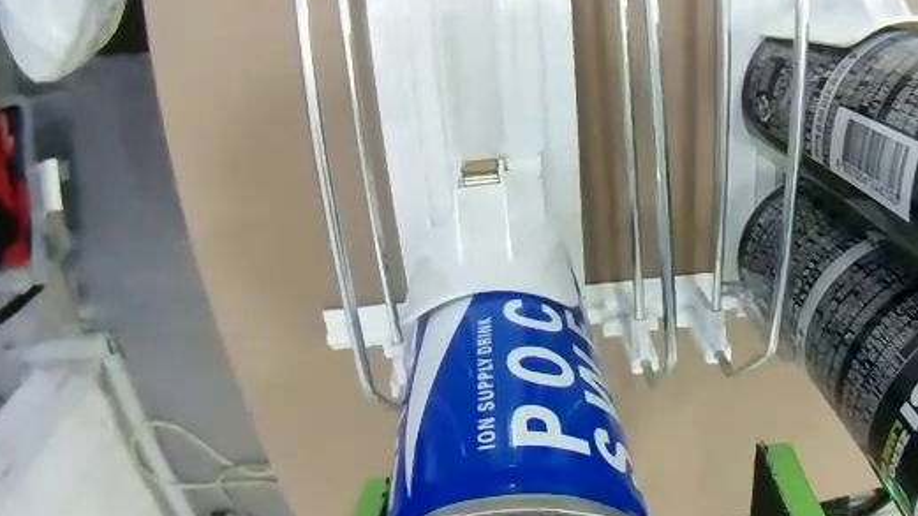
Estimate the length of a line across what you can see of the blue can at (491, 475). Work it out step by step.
Physical span ≈ 4.6 cm
Endpoints: (392, 480), (632, 470)
Span in pixels = √((632 − 392)² + (480 − 470)²) = 240 px
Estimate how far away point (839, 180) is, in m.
0.14
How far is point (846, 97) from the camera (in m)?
0.14
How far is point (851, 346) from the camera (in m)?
0.15
